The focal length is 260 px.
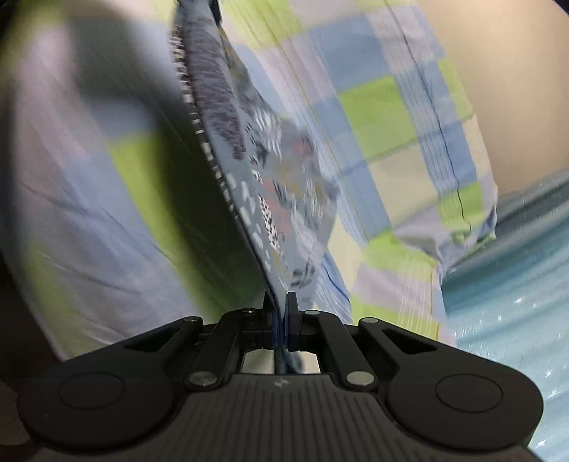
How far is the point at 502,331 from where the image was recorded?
415 millimetres

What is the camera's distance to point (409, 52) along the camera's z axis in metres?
0.442

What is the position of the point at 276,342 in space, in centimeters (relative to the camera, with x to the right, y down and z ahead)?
(-0.2, 3.9, 9.4)

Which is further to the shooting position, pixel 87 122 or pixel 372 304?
pixel 372 304

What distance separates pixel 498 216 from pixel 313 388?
2.959 ft

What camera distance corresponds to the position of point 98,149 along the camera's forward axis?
0.149 m

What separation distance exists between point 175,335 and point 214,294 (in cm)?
12.8

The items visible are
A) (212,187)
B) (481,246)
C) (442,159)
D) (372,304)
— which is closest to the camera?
(212,187)

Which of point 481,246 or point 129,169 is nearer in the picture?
point 129,169

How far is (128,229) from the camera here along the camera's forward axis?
15.8 centimetres

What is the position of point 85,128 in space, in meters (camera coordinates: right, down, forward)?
(-0.144, -0.081, 0.142)

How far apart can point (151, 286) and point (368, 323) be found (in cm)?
14.4

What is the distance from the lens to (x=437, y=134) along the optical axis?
0.520m

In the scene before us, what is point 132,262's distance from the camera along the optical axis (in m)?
0.158

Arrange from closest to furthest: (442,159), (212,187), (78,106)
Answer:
(78,106) < (212,187) < (442,159)

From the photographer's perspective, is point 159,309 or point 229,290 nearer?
point 159,309

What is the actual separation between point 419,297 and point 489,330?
239mm

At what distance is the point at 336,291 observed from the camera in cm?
39.3

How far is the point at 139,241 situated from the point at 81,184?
0.193ft

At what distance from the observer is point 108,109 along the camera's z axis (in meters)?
0.158

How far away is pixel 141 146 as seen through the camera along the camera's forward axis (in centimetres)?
17.9

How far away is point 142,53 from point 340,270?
432 mm

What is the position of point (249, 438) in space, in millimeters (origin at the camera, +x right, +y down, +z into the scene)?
(-6, 37, 39)
